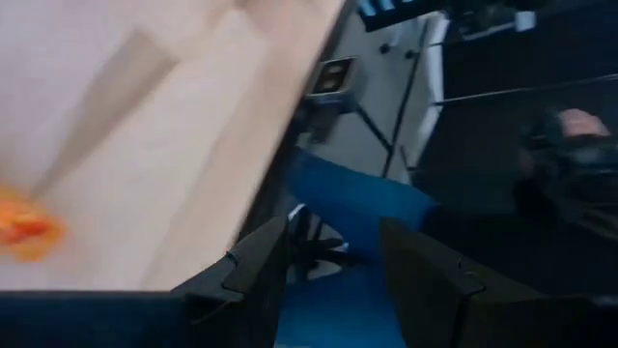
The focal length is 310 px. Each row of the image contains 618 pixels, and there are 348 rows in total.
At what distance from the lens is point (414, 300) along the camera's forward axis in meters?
0.079

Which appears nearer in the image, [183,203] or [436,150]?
[183,203]

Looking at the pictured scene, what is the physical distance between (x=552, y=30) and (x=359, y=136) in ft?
5.955

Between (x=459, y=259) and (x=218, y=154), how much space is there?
0.201m

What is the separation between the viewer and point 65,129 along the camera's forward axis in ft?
0.555

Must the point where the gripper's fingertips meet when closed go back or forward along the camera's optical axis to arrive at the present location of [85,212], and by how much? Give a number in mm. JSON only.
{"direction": "forward", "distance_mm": 67}

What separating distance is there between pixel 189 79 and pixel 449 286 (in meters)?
0.215

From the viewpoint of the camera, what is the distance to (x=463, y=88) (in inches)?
98.80

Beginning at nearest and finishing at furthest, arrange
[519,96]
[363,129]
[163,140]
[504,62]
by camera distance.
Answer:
[163,140] < [363,129] < [519,96] < [504,62]

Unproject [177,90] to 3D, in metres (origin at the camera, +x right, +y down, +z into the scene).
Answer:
(-0.093, -0.059, 0.215)

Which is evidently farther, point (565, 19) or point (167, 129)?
point (565, 19)

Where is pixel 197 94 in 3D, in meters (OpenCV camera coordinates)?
(-0.082, -0.060, 0.226)

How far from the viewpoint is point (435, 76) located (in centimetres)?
245.9

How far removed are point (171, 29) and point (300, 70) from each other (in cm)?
12.7

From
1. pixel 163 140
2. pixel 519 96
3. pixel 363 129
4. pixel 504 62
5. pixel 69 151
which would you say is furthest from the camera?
pixel 504 62

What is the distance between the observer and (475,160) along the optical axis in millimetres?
2204

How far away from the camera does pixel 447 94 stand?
2562 millimetres

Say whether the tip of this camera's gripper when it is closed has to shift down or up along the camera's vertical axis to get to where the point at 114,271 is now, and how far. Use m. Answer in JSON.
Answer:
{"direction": "down", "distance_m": 0.038}

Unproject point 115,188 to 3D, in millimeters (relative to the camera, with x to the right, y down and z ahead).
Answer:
(-119, 7, 188)

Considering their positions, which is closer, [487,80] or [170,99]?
[170,99]

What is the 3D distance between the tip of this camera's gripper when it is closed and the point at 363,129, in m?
1.645

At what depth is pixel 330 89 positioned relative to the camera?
27.1cm

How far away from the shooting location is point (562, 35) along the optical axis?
2204mm

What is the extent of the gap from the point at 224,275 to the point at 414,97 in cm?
233.1

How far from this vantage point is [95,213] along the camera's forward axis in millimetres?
180

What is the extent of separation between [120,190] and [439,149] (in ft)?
8.056

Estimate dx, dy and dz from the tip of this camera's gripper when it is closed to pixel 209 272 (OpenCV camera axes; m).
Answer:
(-0.032, 0.001, -0.044)
